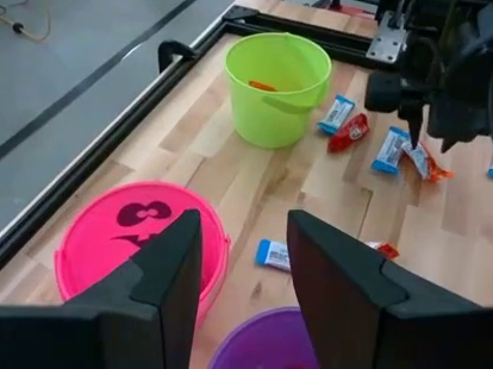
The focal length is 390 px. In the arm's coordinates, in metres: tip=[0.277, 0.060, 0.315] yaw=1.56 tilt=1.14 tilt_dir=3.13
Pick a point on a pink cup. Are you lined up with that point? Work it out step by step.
Pink cup: pixel (131, 213)
Spot straight below the gripper: below the picture
Offset right in the picture ~ -0.094 m
Offset up in the picture ~ 0.182 m
Picture right, in the arm's axes = (cos(yaw), sin(yaw)) = (cos(1.56), sin(1.56)) = (0.011, 1.000)
Picture up, in the arm's axes = (-sin(yaw), cos(yaw)) = (-1.000, 0.011)
Move = offset right * picture right + offset up * picture up = -0.094 * (0.011, 1.000) + 0.182 * (-1.000, 0.011) = (-0.183, -0.092) m
Target = tip + move = (0.277, 0.060) + (-0.183, -0.092) = (0.094, -0.032) m
Distance to move = sqrt((-0.183)**2 + (-0.092)**2) = 0.205 m
Lined up (within 0.02 m)? 0.205 >= 0.02, so no
